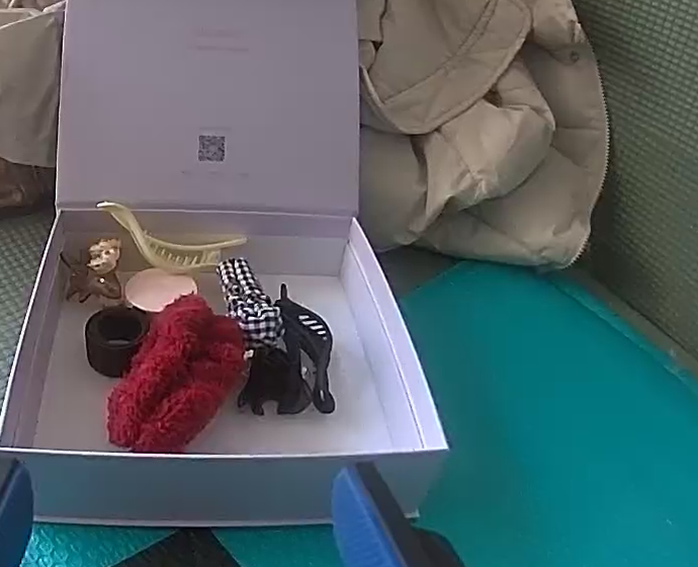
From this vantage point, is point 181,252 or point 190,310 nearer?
point 190,310

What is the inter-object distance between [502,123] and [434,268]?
0.142m

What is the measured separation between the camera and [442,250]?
1.835 feet

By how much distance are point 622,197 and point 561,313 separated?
155mm

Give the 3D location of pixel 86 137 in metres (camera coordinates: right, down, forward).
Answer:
(-0.187, -0.109, 0.414)

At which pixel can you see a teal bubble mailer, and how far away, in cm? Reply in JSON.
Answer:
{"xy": [570, 487], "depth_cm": 39.0}

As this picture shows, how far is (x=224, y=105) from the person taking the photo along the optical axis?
44.2 cm

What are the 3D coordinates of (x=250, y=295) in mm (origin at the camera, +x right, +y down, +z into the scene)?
(-64, 8, 403)

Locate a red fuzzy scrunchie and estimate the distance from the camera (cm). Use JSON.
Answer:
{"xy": [174, 376], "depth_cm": 30.3}

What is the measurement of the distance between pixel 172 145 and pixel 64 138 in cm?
8.1

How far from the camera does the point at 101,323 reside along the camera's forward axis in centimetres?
37.5

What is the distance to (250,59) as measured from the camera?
446 mm

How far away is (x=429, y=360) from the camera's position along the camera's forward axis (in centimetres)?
45.2

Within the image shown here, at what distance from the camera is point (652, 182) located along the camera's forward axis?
56.4cm

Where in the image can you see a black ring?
(113, 341)

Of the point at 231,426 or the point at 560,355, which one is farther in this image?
the point at 560,355

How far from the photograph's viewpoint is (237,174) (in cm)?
44.9

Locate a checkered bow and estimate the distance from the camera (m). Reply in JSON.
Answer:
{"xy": [246, 304], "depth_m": 0.388}

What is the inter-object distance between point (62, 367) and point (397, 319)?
0.217 metres

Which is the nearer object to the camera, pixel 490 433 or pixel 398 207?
pixel 490 433

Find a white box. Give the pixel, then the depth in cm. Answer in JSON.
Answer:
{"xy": [22, 376], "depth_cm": 30.0}

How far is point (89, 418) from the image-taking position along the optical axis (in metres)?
0.340
